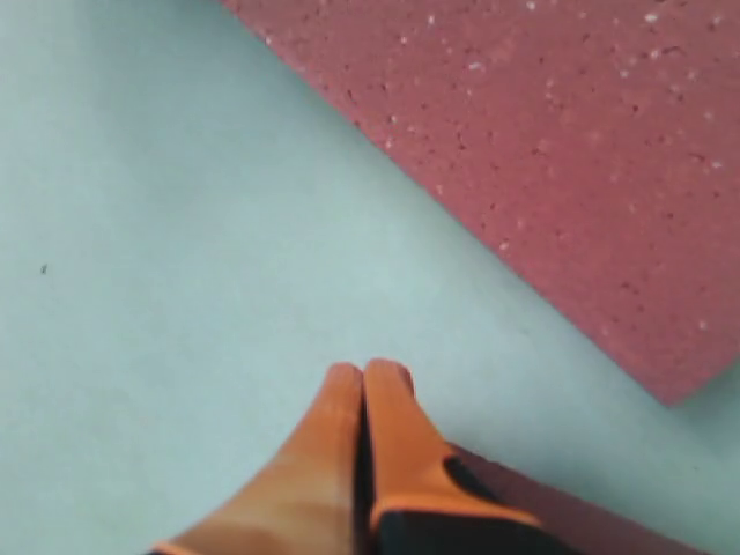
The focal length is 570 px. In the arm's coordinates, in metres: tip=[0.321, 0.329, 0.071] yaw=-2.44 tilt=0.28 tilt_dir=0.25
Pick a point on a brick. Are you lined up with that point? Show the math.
Brick: at (556, 150)
Where the gripper would land: (420, 295)
Gap right in the image ≈ 0.035 m
Gap up in the image ≈ 0.053 m
Image right, in the arm's axes = (cos(yaw), sin(yaw)) = (cos(-2.44), sin(-2.44)) = (-0.764, -0.645)
Image up, in the arm's axes = (-sin(yaw), cos(yaw)) = (0.645, -0.764)
Move = gap right × image right + gap up × image up = 0.035 × (-0.764, -0.645) + 0.053 × (0.645, -0.764) = (0.007, -0.063) m
Goal = tip + move = (0.321, 0.329) + (0.007, -0.063) = (0.328, 0.266) m
Length of the move = √(0.007² + (-0.063)²) = 0.063 m
Lined up (within 0.02 m)? 0.063 ≥ 0.02, so no
